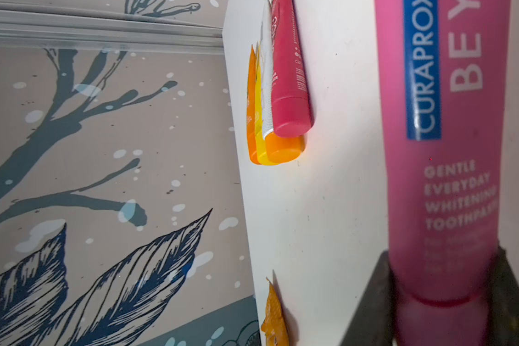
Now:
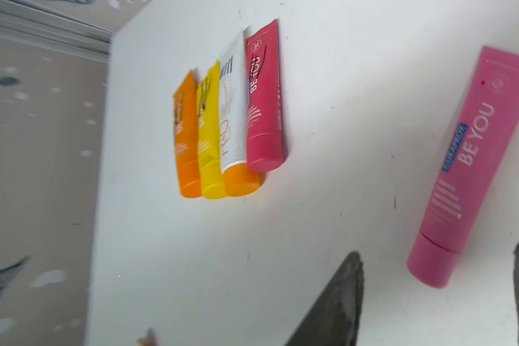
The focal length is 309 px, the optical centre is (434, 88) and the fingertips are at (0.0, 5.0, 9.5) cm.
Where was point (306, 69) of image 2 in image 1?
[313, 16]
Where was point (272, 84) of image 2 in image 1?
[288, 42]
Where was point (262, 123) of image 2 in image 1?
[280, 86]
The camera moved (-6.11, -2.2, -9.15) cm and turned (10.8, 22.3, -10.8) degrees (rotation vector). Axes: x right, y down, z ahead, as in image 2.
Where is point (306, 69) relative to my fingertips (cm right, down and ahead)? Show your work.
Same point in image 1: (313, 16)
Lens distortion: small
Corrected for the turn = (313, 16) rotated by (-10.8, -22.3, 10.8) degrees = (165, 26)
Parallax in x = 165 − 306 = -141 px
Pixels from centre = 165 − 434 = -269 px
Depth = (focal length × move right − pixels from centre × move ahead) ÷ parallax = (309 × (-6.11) − (-269) × (-9.15)) ÷ (-141) = (-1887.99 − 2461.35) ÷ (-141) = -4349.34 ÷ (-141) = 30.8 cm
Right of the camera ≈ -12.8 cm
Down from the camera ≈ -1.7 cm
From the fingertips = (right, down, depth) − fingertips = (-12.8, -1.7, 30.8) − (0.0, 5.0, 9.5) = (-12.8, -6.7, 21.3) cm
Between the fingers? no
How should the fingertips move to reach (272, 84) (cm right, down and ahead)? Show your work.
Same point in image 1: (288, 42)
Lens distortion: small
Corrected for the turn = (288, 42) rotated by (-10.8, -22.3, 10.8) degrees = (114, 48)
Parallax in x = 114 − 272 = -158 px
Pixels from centre = 114 − 434 = -320 px
Depth = (focal length × move right − pixels from centre × move ahead) ÷ parallax = (309 × (-6.11) − (-320) × (-9.15)) ÷ (-158) = (-1887.99 − 2928) ÷ (-158) = -4815.99 ÷ (-158) = 30.5 cm
Right of the camera = (x − centre x) × depth ÷ focal length = (272 − 434) × 30.5 ÷ 309 = -16.0 cm
Down from the camera = (y − centre y) × depth ÷ focal length = (84 − 88) × 30.5 ÷ 309 = -0.4 cm
From the fingertips = (right, down, depth) − fingertips = (-16.0, -0.4, 30.5) − (0.0, 5.0, 9.5) = (-16.0, -5.4, 21.0) cm
Between the fingers? no
